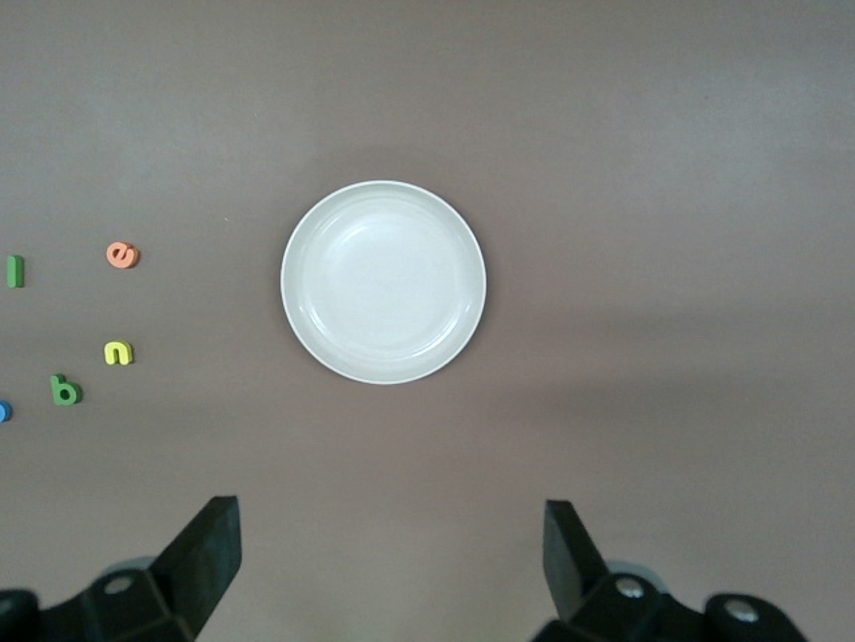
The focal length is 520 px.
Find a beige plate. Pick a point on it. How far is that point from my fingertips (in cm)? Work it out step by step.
Where the fingertips would meet: pixel (396, 511), depth: about 16.4 cm
Beige plate: pixel (382, 281), depth: about 52.1 cm
Forward = object depth - fingertip depth = 52.1 - 16.4 = 35.7 cm
Right of the fingertips: about -3.8 cm
Down from the fingertips: about -10.1 cm
Distance = sqrt(forward^2 + right^2 + down^2) = sqrt(35.7^2 + (-3.8)^2 + (-10.1)^2) = 37.3 cm
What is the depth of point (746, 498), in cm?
58.2
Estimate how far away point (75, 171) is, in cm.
49.7
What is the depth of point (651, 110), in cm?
49.4
